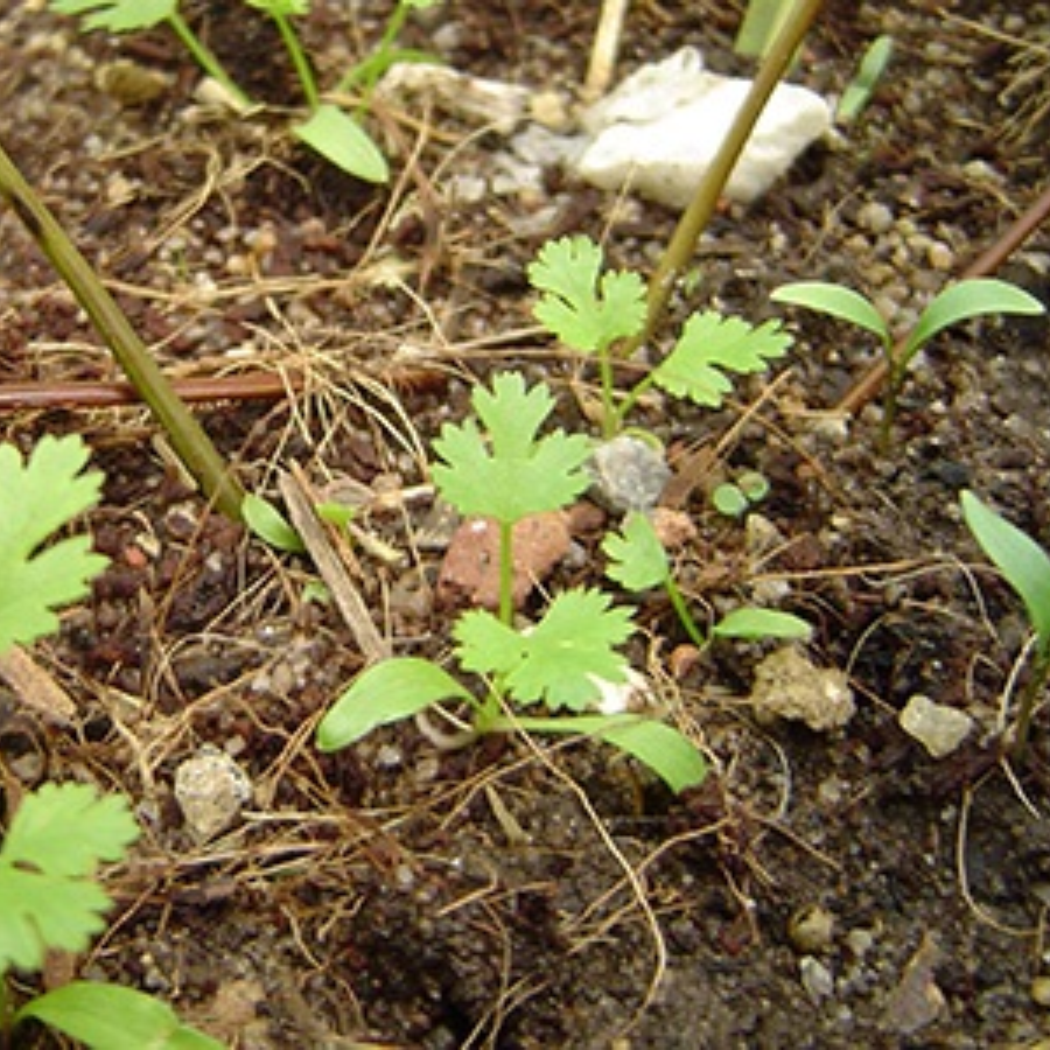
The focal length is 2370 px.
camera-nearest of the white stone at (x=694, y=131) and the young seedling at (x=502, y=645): the young seedling
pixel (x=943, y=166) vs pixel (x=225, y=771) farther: pixel (x=943, y=166)
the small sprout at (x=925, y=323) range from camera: 0.294 m
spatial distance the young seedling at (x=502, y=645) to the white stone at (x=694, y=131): 0.098 m
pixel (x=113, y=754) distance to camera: 0.281 m
